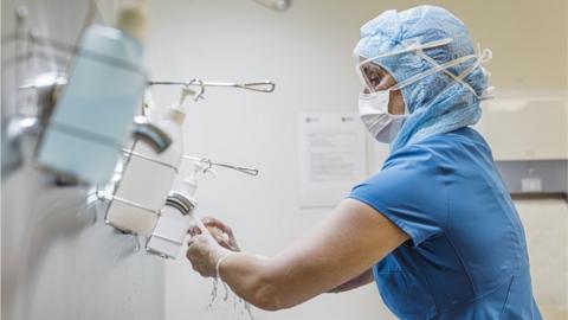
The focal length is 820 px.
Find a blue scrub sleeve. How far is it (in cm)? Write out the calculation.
Location: (408, 194)
Edges: (376, 173), (444, 222)
Apparent size = √((444 − 376)² + (222 − 173)²) = 84 px
Real size ≈ 14.9 cm
Depth = focal length × real size / apparent size = 820 × 14.9 / 84 = 145.5 cm
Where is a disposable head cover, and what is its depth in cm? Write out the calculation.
Location: (425, 71)
Edges: (393, 10), (460, 127)
Apparent size = √((460 − 393)² + (127 − 10)²) = 135 px
Real size ≈ 26.9 cm
Depth = focal length × real size / apparent size = 820 × 26.9 / 135 = 163.4 cm
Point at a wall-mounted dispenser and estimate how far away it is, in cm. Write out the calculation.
Location: (148, 178)
Edges: (123, 230), (189, 91)
Apparent size = √((189 − 123)² + (230 − 91)²) = 154 px
Real size ≈ 24.0 cm
Depth = focal length × real size / apparent size = 820 × 24.0 / 154 = 127.8 cm
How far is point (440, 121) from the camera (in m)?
1.623
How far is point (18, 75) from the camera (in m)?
1.029
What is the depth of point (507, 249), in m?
1.548
